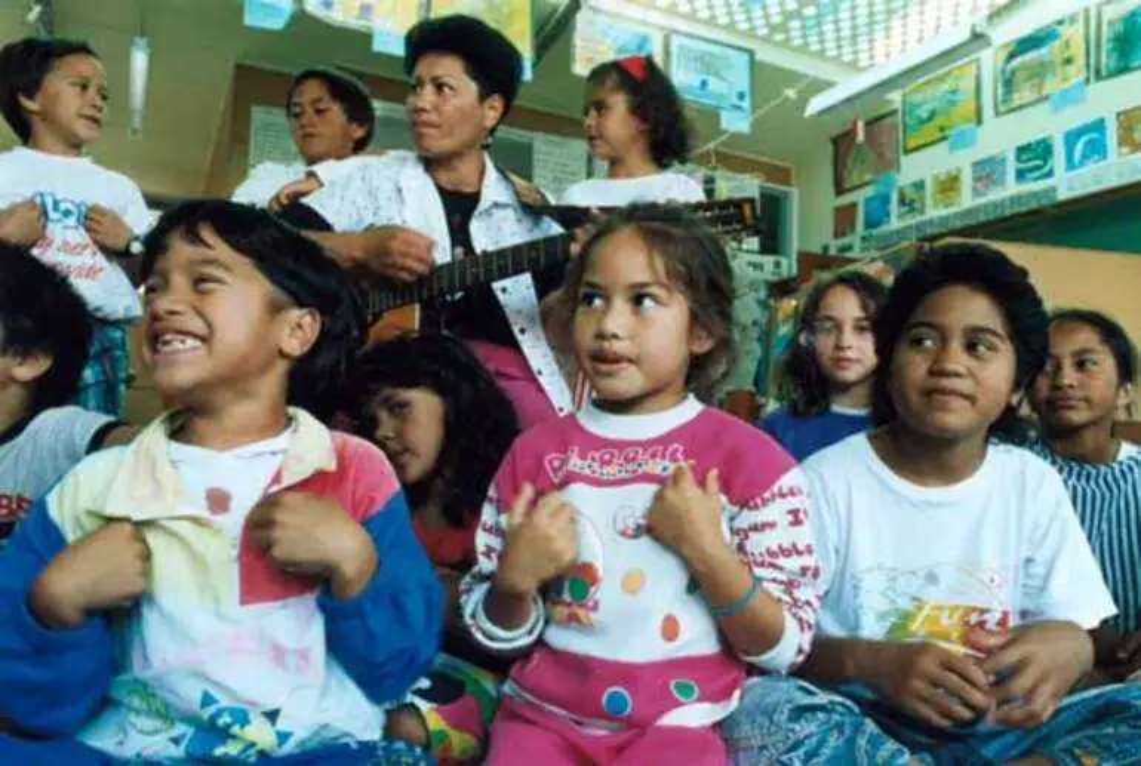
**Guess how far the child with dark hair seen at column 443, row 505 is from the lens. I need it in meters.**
2.196 meters

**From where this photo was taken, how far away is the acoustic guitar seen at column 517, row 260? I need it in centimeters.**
238.7 centimeters

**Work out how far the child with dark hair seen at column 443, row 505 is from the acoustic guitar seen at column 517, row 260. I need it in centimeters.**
40.5 centimeters

